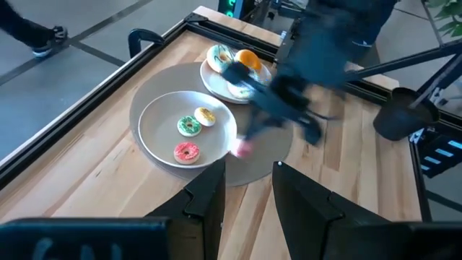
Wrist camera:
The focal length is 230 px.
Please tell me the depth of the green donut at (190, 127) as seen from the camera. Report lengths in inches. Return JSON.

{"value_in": 19.4}

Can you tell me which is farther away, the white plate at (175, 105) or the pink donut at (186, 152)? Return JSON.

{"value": "white plate"}

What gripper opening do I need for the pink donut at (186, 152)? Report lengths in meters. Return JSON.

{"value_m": 0.048}

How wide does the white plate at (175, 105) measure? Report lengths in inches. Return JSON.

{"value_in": 7.7}

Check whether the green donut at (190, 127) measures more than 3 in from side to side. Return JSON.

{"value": false}

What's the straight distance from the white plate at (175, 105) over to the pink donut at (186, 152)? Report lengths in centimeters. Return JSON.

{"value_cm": 13.5}

